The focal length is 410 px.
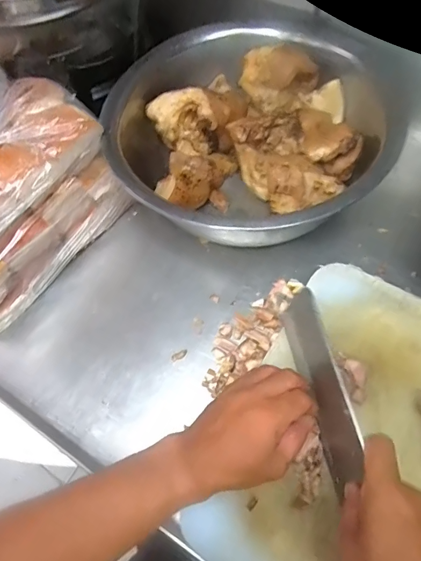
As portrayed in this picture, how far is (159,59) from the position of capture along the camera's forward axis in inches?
23.70

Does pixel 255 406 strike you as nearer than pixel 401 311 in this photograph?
Yes

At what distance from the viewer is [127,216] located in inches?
23.37

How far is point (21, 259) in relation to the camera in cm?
50.0

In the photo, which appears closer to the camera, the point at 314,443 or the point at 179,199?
the point at 314,443

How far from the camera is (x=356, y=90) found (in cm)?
67.5

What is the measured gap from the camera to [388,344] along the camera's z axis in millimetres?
453

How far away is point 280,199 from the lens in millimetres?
572

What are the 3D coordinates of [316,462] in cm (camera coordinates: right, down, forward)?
(10.0, 17.3, 38.8)

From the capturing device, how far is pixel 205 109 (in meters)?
0.566

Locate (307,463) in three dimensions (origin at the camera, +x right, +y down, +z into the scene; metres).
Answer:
(0.092, 0.174, 0.388)

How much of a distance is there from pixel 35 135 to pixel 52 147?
0.028 metres

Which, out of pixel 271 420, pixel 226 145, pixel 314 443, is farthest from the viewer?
pixel 226 145

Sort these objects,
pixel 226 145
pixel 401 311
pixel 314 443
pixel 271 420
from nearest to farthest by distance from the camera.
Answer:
pixel 271 420
pixel 314 443
pixel 401 311
pixel 226 145

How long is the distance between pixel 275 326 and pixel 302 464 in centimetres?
17.1

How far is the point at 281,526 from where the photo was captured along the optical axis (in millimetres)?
372

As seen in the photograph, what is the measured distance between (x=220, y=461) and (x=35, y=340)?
1.142 ft

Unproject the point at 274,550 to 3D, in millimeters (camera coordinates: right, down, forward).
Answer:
(57, 242, 367)

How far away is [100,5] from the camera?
23.62 inches

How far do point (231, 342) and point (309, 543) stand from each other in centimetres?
22.8

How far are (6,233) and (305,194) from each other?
37.6cm

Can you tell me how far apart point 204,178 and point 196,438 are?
1.189 feet
